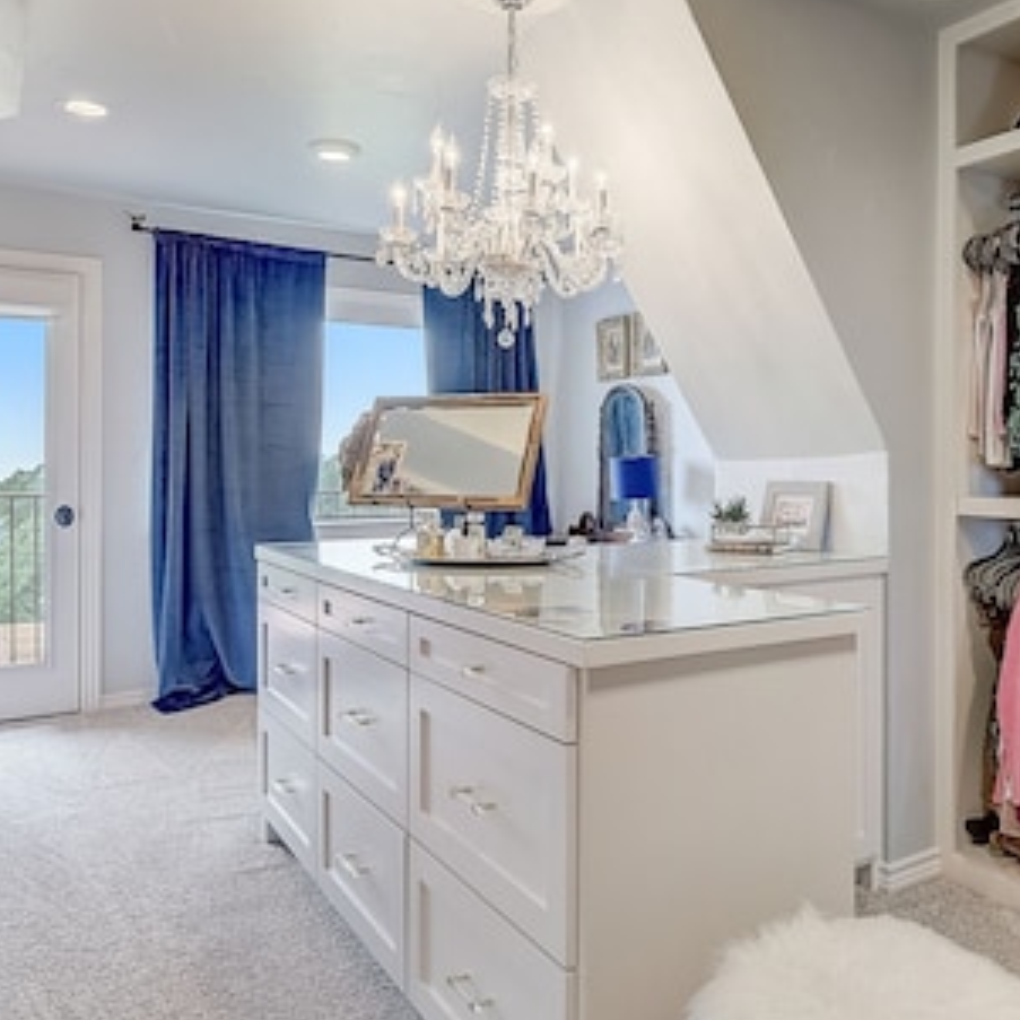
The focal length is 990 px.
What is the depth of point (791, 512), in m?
2.861
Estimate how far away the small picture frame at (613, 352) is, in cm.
493.8
